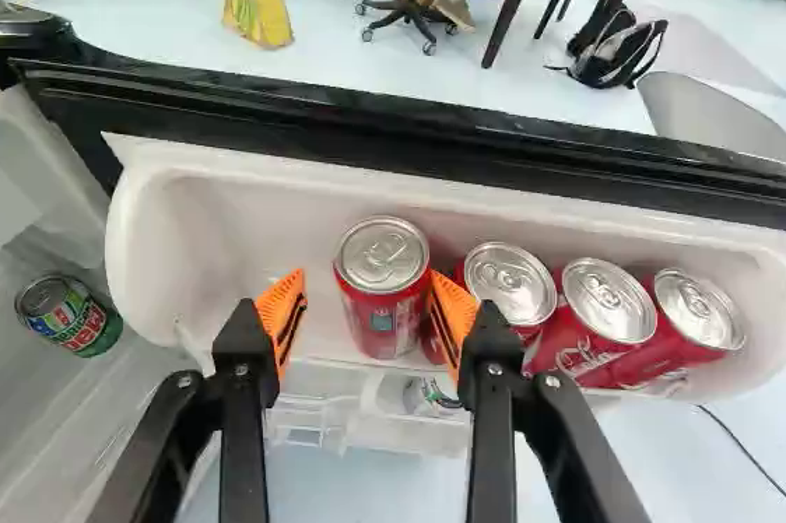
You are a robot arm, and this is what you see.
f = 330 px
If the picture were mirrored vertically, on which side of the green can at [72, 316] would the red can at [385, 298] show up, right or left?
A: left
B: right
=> B
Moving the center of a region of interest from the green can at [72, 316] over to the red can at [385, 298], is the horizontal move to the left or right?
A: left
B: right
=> B
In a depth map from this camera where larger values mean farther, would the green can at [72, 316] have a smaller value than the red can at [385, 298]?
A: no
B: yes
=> A
